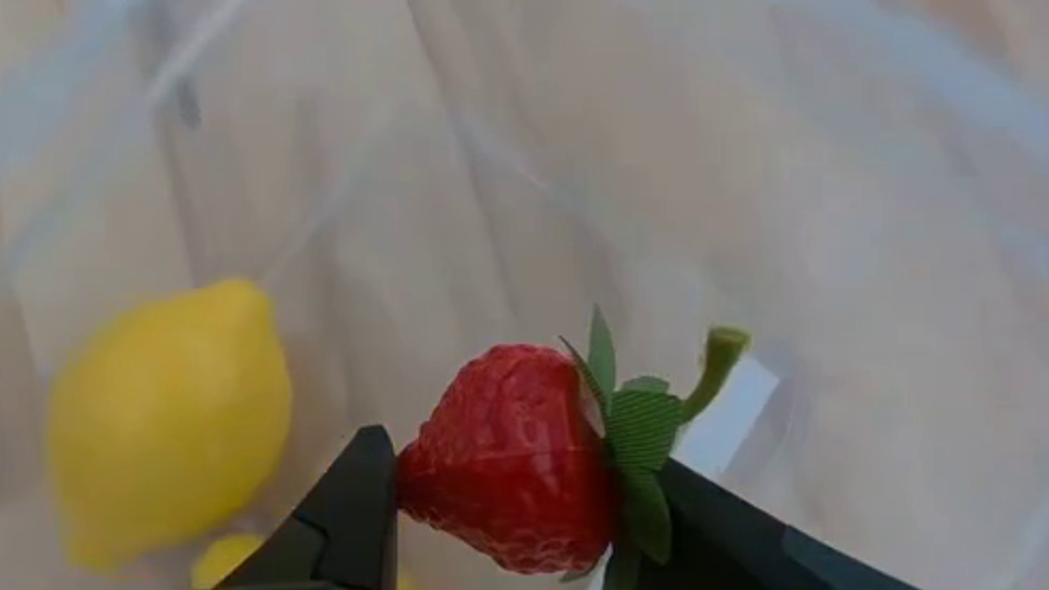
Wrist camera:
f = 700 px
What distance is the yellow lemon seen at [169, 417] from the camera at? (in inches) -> 4.6 in
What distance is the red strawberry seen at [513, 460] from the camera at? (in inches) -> 3.5 in
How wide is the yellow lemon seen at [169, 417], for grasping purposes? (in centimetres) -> 4.2 cm
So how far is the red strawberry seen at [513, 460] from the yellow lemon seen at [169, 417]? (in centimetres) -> 6.2 cm
